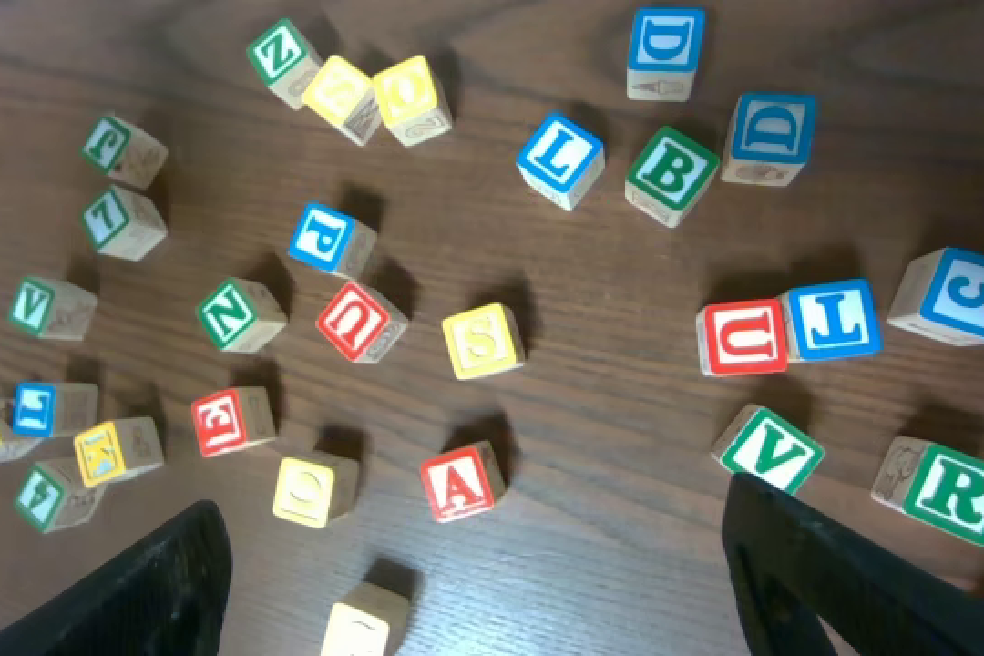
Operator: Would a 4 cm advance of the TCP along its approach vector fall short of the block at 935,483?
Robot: Yes
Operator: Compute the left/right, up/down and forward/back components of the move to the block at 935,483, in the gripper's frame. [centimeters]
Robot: In the gripper's frame, the offset from the fingertips to the block at 935,483 is 18.2 cm to the right, 7.7 cm down and 10.8 cm forward.
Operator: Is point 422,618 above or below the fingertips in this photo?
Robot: In the photo, point 422,618 is below the fingertips.
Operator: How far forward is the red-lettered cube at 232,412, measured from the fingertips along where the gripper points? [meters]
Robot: 0.189 m in the pointing direction.
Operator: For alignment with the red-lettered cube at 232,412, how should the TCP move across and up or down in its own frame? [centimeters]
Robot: The gripper should go 12.0 cm to the left and 9.9 cm down.
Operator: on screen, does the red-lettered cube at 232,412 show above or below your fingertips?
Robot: In the picture, the red-lettered cube at 232,412 is above the fingertips.
